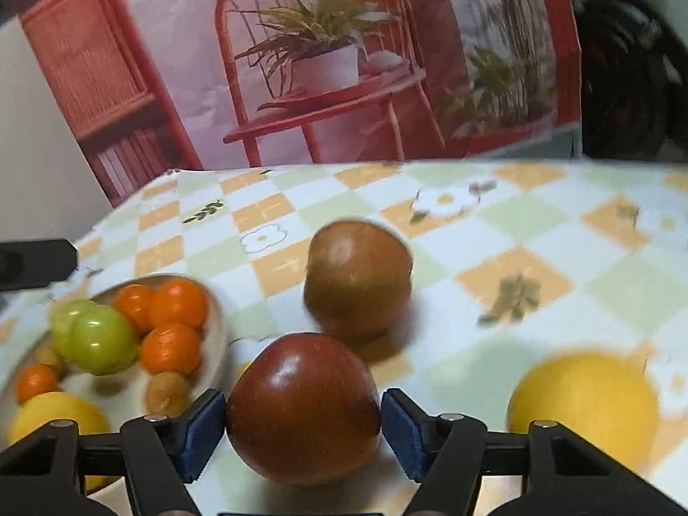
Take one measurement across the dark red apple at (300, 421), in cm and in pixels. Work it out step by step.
Real size ~ 4.8 cm
Edge pixels: (256, 470), (358, 358)
Size in the image = sqrt((358 - 256)**2 + (470 - 358)**2) = 151 px
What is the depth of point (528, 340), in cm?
19.8
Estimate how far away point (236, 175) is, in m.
0.515
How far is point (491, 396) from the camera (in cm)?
18.2
